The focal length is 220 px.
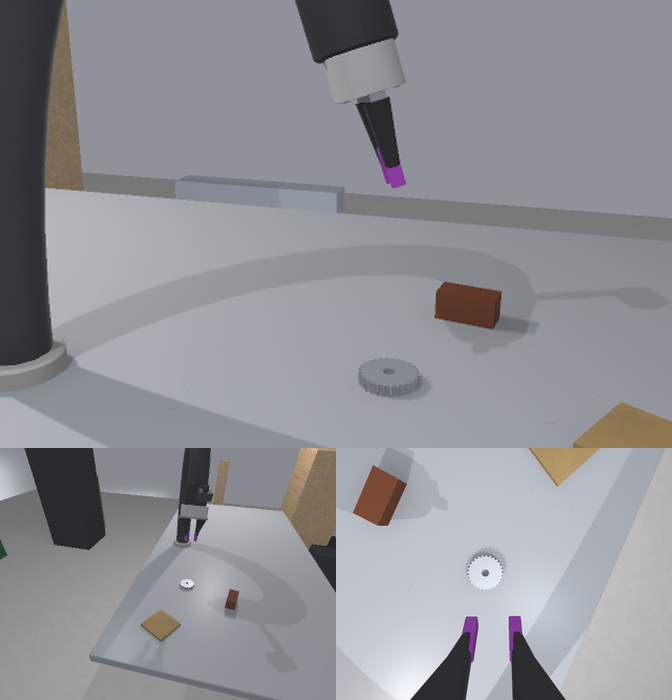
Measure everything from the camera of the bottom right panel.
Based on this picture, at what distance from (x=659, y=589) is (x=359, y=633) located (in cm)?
168.5

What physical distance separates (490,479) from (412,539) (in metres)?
0.150

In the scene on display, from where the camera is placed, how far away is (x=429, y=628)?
1.212ft

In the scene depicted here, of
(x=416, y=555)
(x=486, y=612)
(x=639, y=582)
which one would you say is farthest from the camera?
(x=639, y=582)

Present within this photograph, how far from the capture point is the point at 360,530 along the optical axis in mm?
327

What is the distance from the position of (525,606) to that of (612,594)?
1.255 meters

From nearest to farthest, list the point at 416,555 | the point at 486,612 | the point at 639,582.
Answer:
the point at 416,555, the point at 486,612, the point at 639,582

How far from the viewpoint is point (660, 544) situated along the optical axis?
139.4 centimetres

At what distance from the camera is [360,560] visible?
0.336m

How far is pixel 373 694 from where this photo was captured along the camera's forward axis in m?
0.384

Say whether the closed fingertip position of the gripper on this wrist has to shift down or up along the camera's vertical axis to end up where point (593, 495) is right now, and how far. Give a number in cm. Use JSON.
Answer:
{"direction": "up", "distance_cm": 16.3}

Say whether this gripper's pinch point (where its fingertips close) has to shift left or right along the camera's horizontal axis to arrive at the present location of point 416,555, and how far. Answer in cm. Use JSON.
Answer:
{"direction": "left", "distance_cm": 12.8}

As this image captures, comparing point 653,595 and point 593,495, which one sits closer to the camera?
point 593,495

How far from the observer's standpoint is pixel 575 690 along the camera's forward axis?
61.52 inches

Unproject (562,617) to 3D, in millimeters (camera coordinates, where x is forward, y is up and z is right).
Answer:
(391, -77, 104)

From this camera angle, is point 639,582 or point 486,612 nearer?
point 486,612

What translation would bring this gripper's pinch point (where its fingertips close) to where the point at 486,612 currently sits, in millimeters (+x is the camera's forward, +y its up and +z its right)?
(203, -28, -21)

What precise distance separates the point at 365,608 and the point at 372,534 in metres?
0.119

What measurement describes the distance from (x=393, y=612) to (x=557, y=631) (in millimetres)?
282

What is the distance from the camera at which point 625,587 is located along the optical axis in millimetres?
1432

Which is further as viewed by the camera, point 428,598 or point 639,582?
point 639,582

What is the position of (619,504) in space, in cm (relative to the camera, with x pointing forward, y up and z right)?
(35.9, 11.3, 19.0)

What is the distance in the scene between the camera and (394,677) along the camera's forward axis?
38.2cm

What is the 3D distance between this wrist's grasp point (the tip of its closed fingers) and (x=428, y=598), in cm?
22.0

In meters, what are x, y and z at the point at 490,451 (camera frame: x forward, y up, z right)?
(0.322, 0.181, -0.020)

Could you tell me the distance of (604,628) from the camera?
148.1cm

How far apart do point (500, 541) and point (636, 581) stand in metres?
1.388
